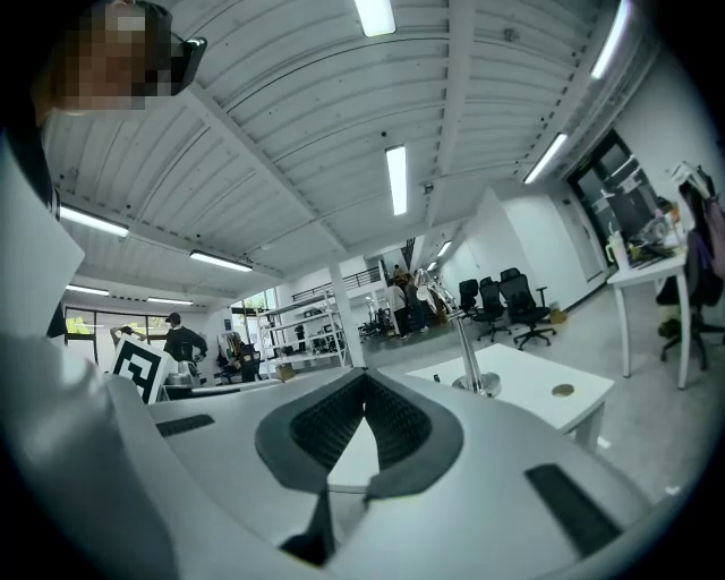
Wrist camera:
the surface at (478, 178) to the surface at (450, 198) dist: 0.68 m
farther from viewpoint the surface at (393, 197) vs the surface at (478, 178): The surface at (478, 178)
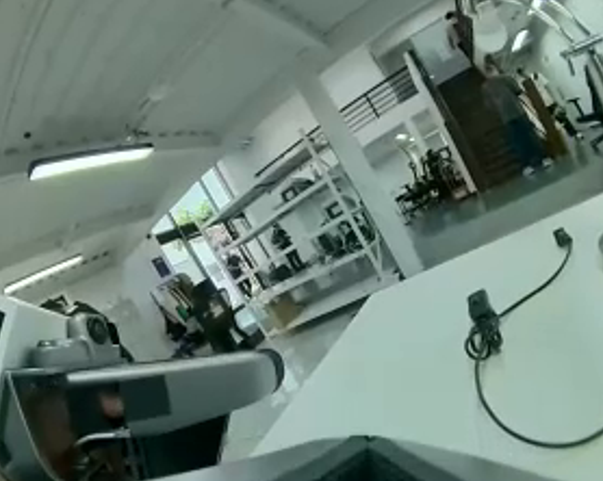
the surface at (157, 196) to the surface at (81, 393) dist: 5.67 m
farther from viewpoint the surface at (259, 94) vs the surface at (515, 412): The surface at (259, 94)
